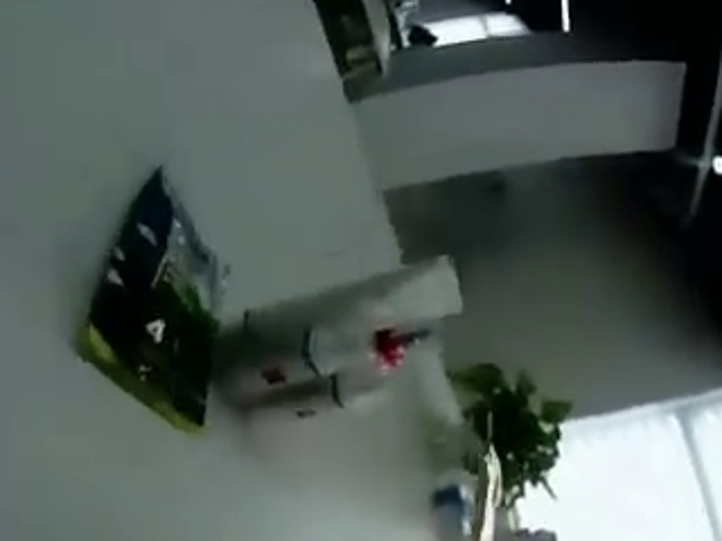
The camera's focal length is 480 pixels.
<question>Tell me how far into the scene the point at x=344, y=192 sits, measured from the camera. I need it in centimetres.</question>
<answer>88.6 centimetres</answer>
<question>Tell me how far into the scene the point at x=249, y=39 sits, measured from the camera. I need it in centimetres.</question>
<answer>55.0 centimetres</answer>
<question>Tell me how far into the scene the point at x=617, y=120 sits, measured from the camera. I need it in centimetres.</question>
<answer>255.6 centimetres</answer>
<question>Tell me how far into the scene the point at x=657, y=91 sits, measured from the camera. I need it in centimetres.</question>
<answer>236.1 centimetres</answer>
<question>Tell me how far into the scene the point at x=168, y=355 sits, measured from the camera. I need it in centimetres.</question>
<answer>28.7 centimetres</answer>
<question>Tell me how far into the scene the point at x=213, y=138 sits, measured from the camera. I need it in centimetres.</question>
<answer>42.5 centimetres</answer>
